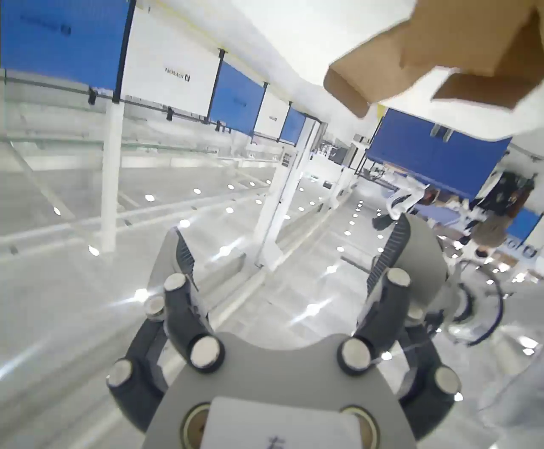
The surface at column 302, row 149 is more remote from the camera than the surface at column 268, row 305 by 0.8 m.
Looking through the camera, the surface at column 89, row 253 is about 3.1 m away.
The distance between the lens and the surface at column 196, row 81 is 3.1 m.
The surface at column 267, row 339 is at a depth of 4.0 m.
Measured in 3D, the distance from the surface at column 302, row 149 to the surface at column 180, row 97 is 3.3 m.
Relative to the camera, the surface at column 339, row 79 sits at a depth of 0.2 m.
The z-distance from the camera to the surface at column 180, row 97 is 3.0 m.
